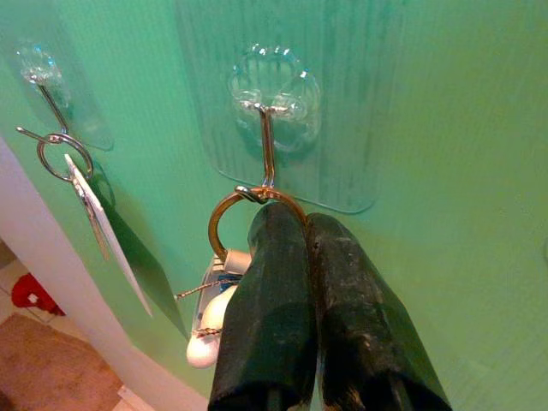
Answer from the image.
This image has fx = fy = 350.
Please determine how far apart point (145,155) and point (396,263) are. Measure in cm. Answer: 10.7 cm.
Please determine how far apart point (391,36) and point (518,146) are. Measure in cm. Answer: 3.5 cm.
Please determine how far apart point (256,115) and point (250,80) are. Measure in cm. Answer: 1.0 cm.
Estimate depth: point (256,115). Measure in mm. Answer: 102 mm.
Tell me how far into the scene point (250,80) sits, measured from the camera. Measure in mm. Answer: 97 mm.
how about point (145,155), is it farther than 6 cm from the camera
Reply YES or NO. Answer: YES.
